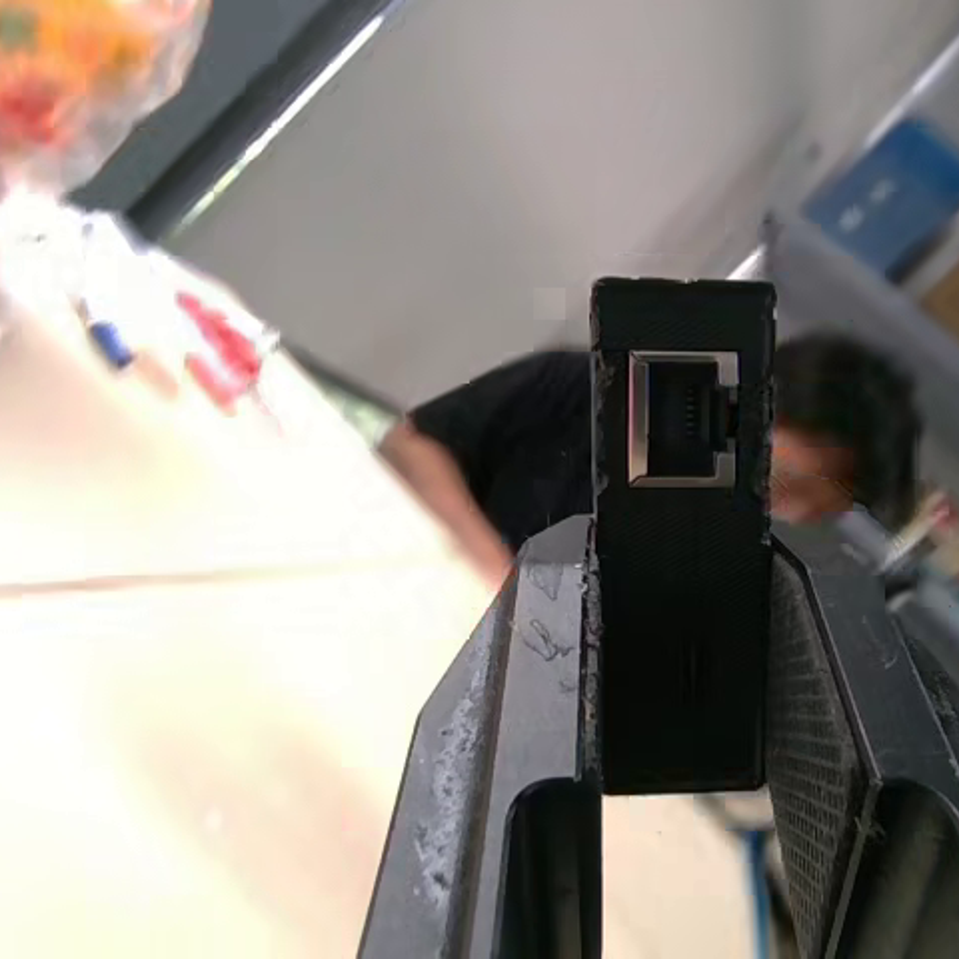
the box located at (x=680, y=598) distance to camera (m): 0.088
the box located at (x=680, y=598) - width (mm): 19
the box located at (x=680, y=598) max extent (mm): 58
